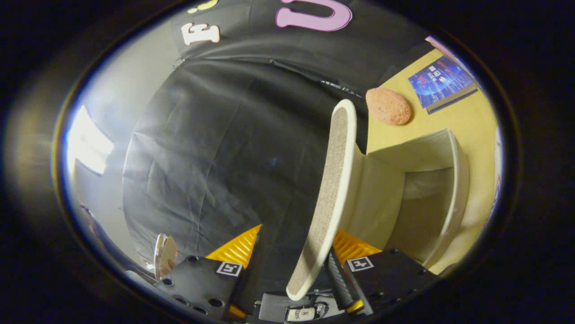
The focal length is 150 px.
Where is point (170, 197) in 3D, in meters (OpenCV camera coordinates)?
(-0.605, 0.171, 0.540)

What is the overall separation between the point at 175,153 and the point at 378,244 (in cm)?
90.1

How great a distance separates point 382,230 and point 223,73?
105.8 cm

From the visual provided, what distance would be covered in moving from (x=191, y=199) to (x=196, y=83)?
74.5cm

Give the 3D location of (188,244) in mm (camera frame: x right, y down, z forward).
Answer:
(-528, 451, 521)

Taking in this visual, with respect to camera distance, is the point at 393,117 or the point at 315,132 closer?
the point at 393,117

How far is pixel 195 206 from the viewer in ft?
1.798

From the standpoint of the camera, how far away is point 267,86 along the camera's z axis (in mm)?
637

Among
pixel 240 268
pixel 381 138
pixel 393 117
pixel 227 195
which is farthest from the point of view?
pixel 227 195

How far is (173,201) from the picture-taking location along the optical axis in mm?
540

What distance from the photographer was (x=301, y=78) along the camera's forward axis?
64.5cm

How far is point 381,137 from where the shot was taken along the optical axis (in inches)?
18.86

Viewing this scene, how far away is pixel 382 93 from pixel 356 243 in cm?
49.6

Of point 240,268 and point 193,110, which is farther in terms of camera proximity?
point 193,110

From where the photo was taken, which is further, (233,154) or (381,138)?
(233,154)

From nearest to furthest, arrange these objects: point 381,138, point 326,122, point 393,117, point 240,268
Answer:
point 240,268, point 393,117, point 381,138, point 326,122

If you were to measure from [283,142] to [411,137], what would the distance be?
49.0 centimetres

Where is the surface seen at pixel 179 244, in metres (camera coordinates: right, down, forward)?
(-0.605, 0.476, 0.512)

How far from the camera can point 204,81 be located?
0.600 meters

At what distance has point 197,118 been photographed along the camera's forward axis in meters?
0.581

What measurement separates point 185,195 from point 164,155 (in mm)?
281

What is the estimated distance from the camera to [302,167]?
0.616m

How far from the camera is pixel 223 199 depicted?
1.860 feet
